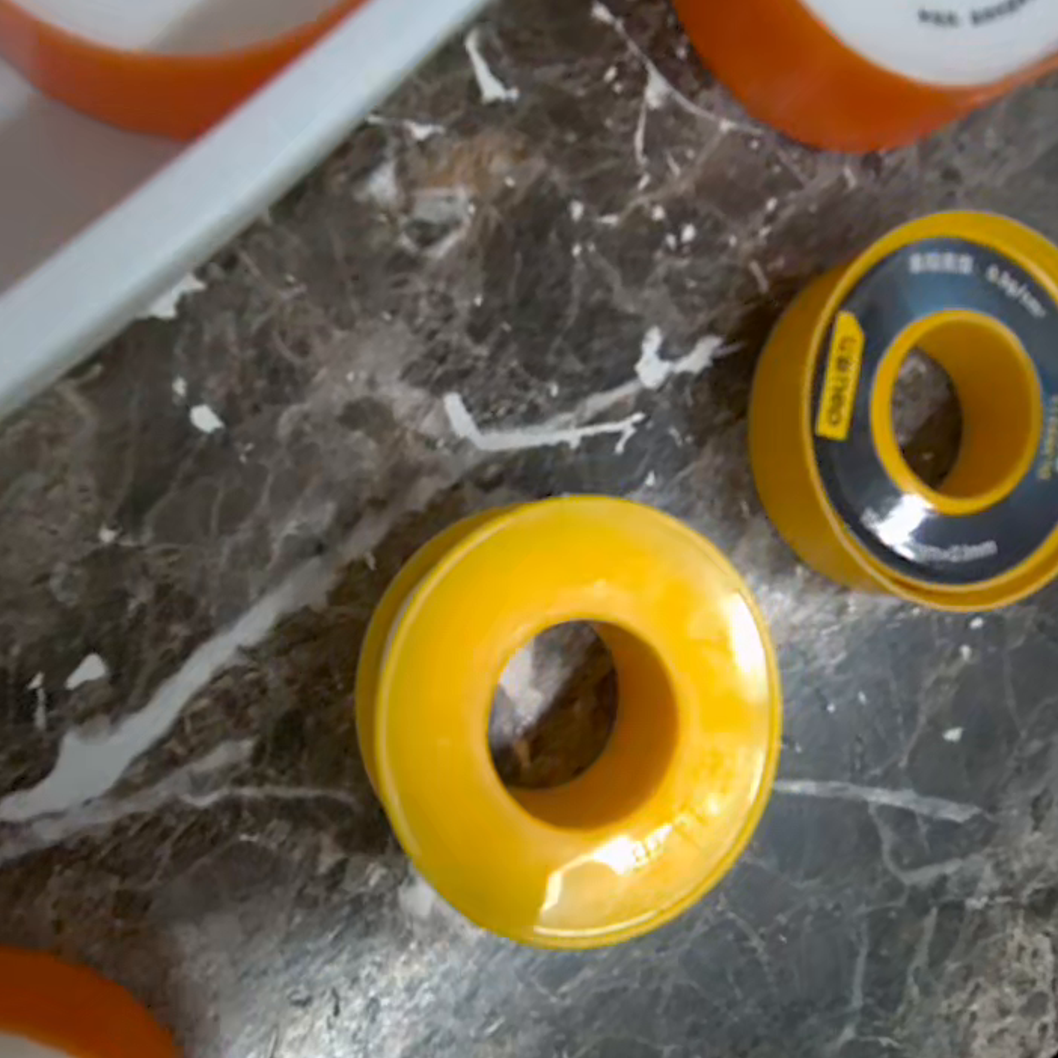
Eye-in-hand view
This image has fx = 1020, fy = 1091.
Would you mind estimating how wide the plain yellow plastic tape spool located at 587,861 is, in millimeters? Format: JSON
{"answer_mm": 59}
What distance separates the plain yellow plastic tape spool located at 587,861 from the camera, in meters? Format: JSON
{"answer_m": 0.14}
